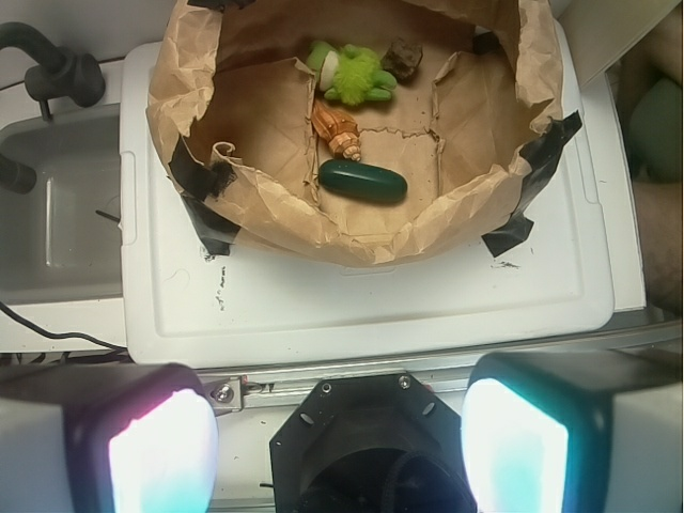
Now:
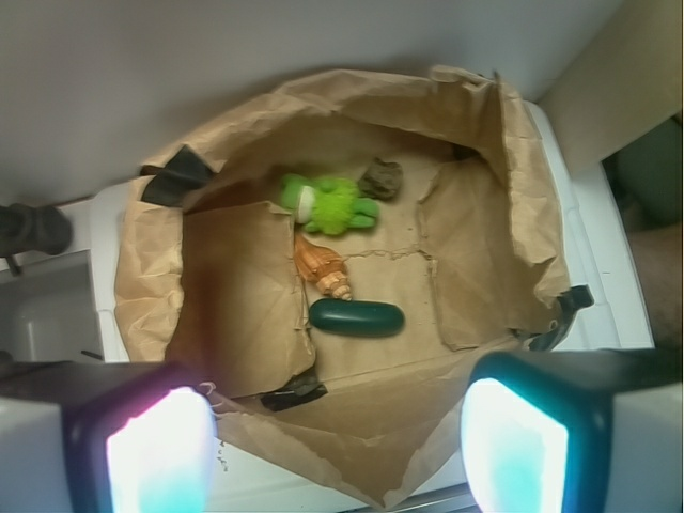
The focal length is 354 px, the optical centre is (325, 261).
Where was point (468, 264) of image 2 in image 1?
[474, 150]
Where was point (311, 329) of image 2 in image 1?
[319, 188]
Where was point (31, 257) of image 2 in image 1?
[63, 105]
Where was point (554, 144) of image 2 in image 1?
[567, 58]
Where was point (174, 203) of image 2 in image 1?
[217, 7]
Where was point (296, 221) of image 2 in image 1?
[318, 86]
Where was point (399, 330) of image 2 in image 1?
[400, 201]
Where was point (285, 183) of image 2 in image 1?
[313, 47]
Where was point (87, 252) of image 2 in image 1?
[116, 105]
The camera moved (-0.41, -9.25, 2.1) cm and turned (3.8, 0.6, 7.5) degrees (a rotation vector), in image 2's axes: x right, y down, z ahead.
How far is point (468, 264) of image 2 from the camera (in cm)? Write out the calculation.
In image 1: (474, 150)
Lens distortion: small
Corrected for the turn = (474, 150) rotated by (-3.8, -0.6, -7.5) degrees = (453, 158)
Disparity in y = 158 - 264 = -106 px
Pixels from centre = 158 - 261 = -103 px
Depth = (focal length * move down - pixels from centre * move ahead) / disparity = (354 * (-9.25) - (-103) * 2.1) / (-106) = (-3274.5 - (-216.3)) / (-106) = -3058.2 / (-106) = 28.9 cm
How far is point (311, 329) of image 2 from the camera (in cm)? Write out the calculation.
In image 1: (319, 188)
Lens distortion: small
Corrected for the turn = (319, 188) rotated by (-3.8, -0.6, -7.5) degrees = (308, 214)
Disparity in y = 214 - 329 = -115 px
Pixels from centre = 214 - 261 = -47 px
Depth = (focal length * move down - pixels from centre * move ahead) / disparity = (354 * (-9.25) - (-47) * 2.1) / (-115) = (-3274.5 - (-98.7)) / (-115) = -3175.8 / (-115) = 27.6 cm
